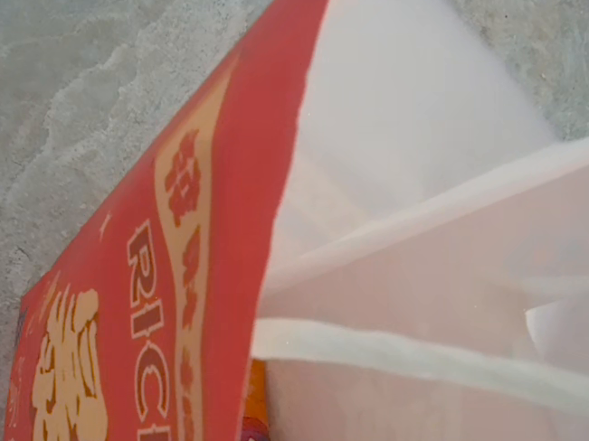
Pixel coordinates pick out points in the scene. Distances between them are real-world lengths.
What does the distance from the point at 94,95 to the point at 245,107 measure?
1.020ft

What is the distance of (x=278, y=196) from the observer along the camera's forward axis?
0.264 ft

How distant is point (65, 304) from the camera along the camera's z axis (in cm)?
17.4

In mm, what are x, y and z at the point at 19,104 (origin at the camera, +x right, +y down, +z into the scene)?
(-162, -63, 349)

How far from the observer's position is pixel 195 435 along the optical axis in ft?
0.27

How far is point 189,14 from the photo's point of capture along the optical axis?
0.44 meters

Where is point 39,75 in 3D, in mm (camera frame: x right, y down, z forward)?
(-154, -80, 362)

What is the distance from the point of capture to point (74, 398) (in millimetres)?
148

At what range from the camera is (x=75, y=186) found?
35.2cm

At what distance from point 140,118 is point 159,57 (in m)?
0.05

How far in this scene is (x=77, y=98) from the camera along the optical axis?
37.2 cm

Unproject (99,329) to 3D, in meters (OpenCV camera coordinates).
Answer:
(-0.047, 0.024, 0.138)

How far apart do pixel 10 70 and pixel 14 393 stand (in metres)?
0.18

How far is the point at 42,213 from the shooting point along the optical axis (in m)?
0.34

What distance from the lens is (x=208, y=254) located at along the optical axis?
92 millimetres
